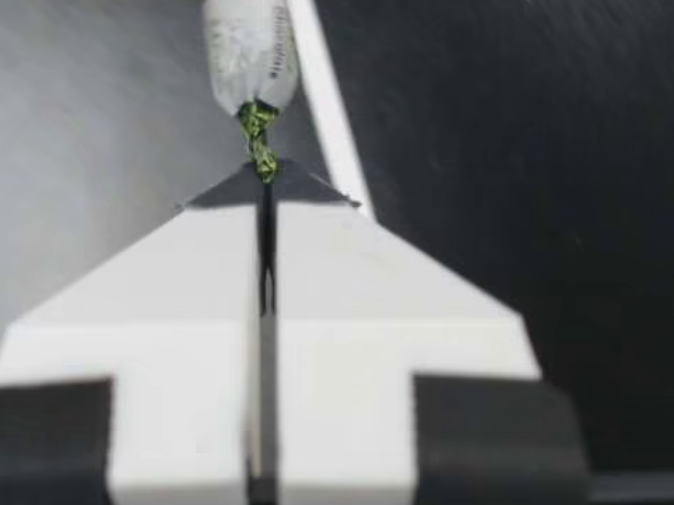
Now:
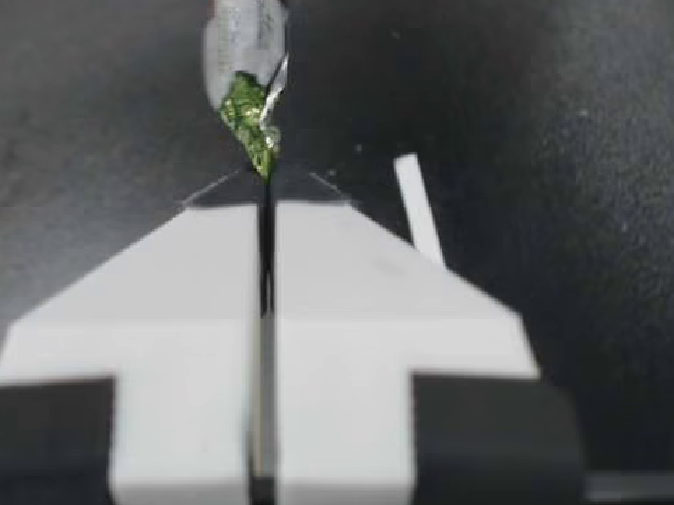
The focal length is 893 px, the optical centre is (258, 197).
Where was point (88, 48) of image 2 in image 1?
out of view
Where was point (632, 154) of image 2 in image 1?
out of view
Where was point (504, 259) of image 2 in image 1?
[405, 51]
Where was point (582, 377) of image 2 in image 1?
[490, 181]
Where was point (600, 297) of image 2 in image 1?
[511, 91]
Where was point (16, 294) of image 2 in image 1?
out of view
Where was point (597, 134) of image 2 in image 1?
out of view
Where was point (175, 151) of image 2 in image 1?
out of view
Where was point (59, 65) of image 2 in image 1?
out of view
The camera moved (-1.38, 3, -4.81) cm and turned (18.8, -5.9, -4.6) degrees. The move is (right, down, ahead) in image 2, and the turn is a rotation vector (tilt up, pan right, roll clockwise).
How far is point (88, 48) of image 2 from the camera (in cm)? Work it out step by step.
In image 1: out of view, so can't triangulate
Depth by eye ≈ 44.5 cm
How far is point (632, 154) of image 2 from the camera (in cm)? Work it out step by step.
In image 1: out of view, so can't triangulate
Depth by eye ≈ 33.6 cm
